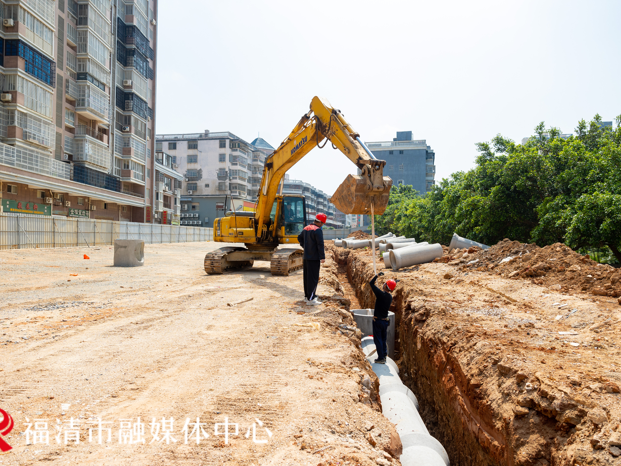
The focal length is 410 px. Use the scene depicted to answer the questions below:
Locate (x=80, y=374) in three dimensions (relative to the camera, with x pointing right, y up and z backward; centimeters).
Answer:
(-246, -151, -432)

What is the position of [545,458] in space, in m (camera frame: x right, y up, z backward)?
(2.21, -2.12, -3.83)

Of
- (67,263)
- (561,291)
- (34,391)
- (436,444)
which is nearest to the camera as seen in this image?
(34,391)

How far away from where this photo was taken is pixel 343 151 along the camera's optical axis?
33.2 ft

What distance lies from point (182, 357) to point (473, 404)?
3.70 metres

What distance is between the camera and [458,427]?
18.2ft

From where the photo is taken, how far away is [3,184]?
25083 millimetres

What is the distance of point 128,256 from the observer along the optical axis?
16519 mm

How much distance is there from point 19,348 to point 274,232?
9.27m

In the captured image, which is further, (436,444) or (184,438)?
(436,444)

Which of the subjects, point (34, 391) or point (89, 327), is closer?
point (34, 391)

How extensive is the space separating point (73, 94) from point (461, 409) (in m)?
37.5

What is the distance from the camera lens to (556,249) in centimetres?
1094

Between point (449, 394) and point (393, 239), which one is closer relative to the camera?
point (449, 394)

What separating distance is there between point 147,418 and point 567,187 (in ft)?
52.4

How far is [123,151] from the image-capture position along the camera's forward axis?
41.0 m

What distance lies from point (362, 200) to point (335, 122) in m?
2.98

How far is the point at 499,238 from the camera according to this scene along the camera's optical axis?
18.8 meters

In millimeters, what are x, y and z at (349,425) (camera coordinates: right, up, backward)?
(333, -1637, -3455)

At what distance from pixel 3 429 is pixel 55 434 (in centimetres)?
42

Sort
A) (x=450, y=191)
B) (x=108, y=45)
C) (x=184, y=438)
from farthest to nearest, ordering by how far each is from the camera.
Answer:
(x=108, y=45), (x=450, y=191), (x=184, y=438)

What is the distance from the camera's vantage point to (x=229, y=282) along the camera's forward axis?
466 inches

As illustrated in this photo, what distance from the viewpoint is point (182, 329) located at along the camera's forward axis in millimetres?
6410
